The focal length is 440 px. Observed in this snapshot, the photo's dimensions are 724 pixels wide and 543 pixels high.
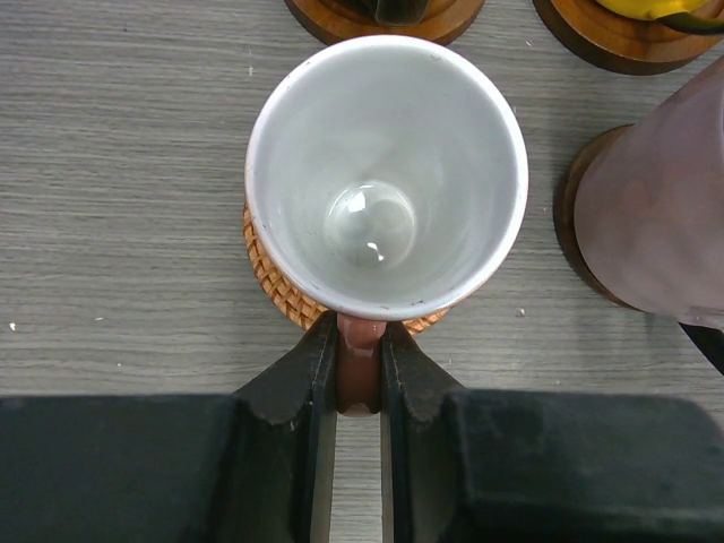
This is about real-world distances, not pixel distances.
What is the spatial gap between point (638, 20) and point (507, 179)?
0.567ft

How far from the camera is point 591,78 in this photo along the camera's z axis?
0.715 ft

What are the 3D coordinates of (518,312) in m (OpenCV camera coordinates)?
(0.071, 0.018, 0.202)

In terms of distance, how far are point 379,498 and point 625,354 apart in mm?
128

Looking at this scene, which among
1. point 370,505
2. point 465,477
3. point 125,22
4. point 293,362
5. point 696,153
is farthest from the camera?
point 125,22

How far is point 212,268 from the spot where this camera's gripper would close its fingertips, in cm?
8.2

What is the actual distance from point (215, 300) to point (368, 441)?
91 mm

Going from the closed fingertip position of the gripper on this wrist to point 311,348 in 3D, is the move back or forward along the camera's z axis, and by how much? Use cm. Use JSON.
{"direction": "back", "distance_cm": 4.1}

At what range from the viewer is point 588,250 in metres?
0.188

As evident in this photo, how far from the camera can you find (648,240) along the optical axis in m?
0.151

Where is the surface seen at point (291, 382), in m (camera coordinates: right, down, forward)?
(-0.014, 0.022, 0.087)

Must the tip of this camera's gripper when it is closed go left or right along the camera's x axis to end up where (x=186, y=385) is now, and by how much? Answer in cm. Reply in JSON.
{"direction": "left", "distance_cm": 7.4}

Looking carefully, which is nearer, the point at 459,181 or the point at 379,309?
the point at 379,309

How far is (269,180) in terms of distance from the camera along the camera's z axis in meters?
0.111

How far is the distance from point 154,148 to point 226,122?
35mm

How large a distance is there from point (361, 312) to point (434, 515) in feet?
0.184

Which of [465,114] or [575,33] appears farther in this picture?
[575,33]

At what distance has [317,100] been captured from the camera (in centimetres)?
11.4

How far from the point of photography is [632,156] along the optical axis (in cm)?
15.7

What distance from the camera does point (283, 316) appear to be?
19.6 centimetres

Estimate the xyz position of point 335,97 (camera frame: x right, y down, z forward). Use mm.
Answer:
(-7, -46, 117)

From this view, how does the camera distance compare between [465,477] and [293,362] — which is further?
[293,362]

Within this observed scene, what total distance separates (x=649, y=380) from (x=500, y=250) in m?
0.149

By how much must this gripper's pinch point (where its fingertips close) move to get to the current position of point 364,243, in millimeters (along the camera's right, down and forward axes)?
(3, -28, 12)

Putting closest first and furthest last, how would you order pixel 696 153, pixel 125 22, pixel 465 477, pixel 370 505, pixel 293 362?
1. pixel 465 477
2. pixel 293 362
3. pixel 696 153
4. pixel 370 505
5. pixel 125 22

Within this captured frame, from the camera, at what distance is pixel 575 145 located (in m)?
0.213

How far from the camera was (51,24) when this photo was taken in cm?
20.7
